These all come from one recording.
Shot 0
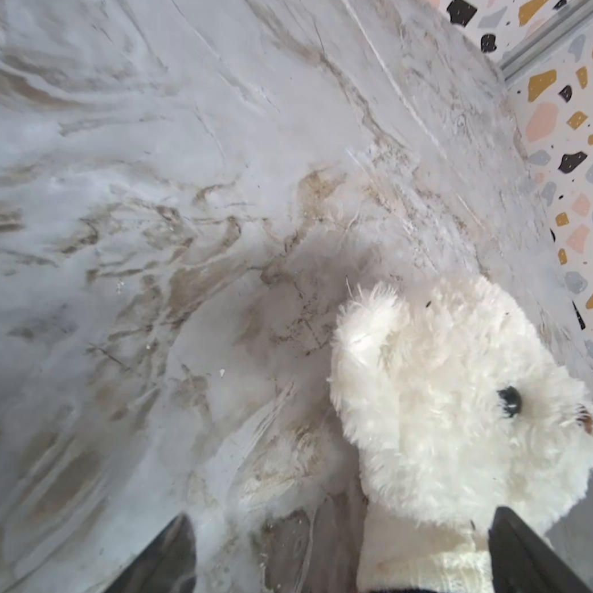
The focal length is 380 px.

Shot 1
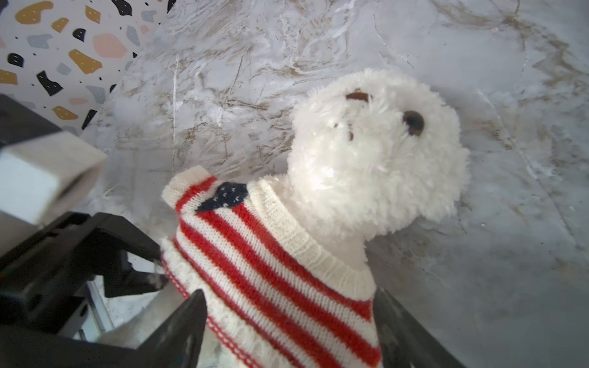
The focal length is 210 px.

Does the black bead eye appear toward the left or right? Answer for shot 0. right
